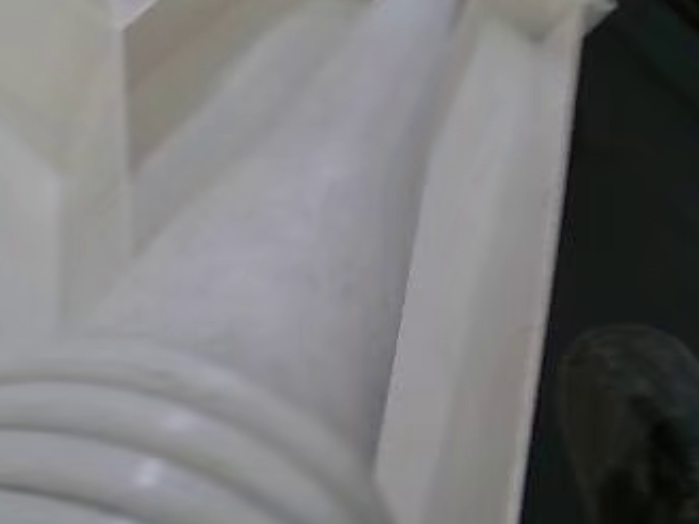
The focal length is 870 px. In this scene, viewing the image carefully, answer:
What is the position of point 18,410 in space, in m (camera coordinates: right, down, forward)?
(-0.032, 0.014, 0.086)

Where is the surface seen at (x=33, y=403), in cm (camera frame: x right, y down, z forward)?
(-3.1, 1.4, 8.6)

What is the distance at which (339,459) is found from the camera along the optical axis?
9.5 cm

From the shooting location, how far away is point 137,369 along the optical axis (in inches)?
3.58

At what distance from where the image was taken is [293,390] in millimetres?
102

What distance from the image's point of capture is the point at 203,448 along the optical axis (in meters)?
0.081

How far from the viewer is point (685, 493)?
0.237ft

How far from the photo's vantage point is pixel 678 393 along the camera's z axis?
82 millimetres

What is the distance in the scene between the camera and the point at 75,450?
80 mm

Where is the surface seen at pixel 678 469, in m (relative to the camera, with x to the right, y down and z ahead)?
(0.028, 0.018, 0.074)

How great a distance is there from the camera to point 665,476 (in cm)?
7.6

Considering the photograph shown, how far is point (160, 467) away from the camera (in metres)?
0.079
